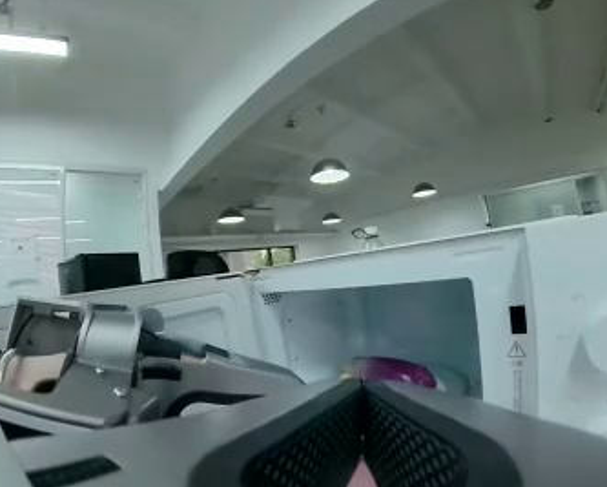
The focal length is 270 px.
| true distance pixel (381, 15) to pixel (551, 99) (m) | 3.70 |
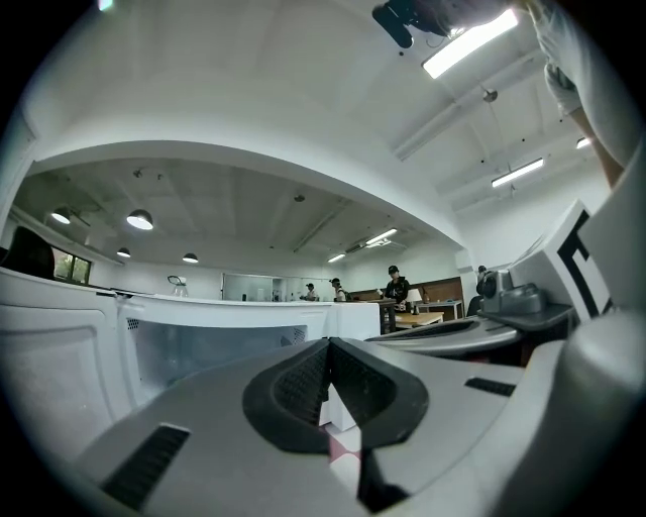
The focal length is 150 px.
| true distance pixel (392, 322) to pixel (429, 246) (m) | 3.97 |
